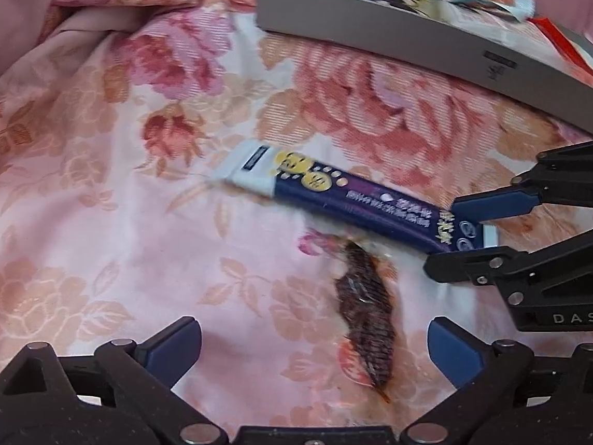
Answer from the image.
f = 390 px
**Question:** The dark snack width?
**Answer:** 23 millimetres or so.

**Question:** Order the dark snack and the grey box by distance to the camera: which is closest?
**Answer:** The dark snack, I think.

